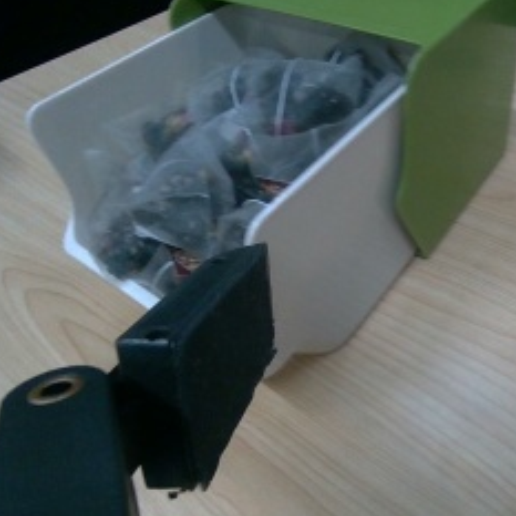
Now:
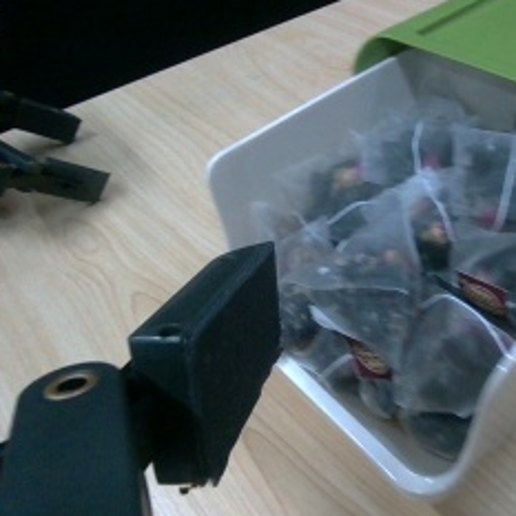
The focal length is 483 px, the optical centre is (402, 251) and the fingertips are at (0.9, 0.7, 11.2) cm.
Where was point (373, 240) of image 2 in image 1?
[186, 163]
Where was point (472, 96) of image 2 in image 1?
[293, 44]
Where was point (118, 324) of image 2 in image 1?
out of view
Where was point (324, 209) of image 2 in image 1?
[154, 150]
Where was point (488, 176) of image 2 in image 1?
[271, 92]
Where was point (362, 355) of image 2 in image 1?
[182, 259]
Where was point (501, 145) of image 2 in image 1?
[282, 67]
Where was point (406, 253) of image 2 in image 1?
[214, 170]
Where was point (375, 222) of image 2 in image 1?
[189, 150]
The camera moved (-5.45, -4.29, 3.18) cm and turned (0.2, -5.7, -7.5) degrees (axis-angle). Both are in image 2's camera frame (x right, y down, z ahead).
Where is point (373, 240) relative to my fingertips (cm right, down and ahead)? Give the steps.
Same point in image 1: (186, 163)
Lens distortion: small
With the camera's turn undone = (186, 163) rotated by (-0.2, 5.7, 7.5) degrees = (254, 145)
Parallax in x = 254 - 373 = -119 px
Pixels from centre = 254 - 402 = -148 px
Depth = (focal length × move right - pixels from centre × move ahead) / parallax = (483 × (-5.45) - (-148) × 3.18) / (-119) = (-2632.35 - (-470.64)) / (-119) = -2161.71 / (-119) = 18.2 cm
Right of the camera = (x - centre x) × depth / focal length = (373 - 402) × 18.2 / 483 = -1.1 cm
Down from the camera = (y - centre y) × depth / focal length = (240 - 251) × 18.2 / 483 = -0.4 cm
From the fingertips = (right, down, depth) - fingertips = (-1.1, -0.4, 18.2) - (0.9, 0.7, 11.2) = (-2.0, -1.1, 7.0) cm
Between the fingers? no
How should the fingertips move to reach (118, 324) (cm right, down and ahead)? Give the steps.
Same point in image 1: out of view, so can't triangulate
Estimated depth ≈ 27.0 cm
Right of the camera = (x - centre x) × depth / focal length = (118 - 402) × 27.0 / 483 = -15.9 cm
Down from the camera = (y - centre y) × depth / focal length = (324 - 251) × 27.0 / 483 = 4.1 cm
From the fingertips = (right, down, depth) - fingertips = (-15.9, 4.1, 27.0) - (0.9, 0.7, 11.2) = (-16.8, 3.4, 15.8) cm
Between the fingers? no
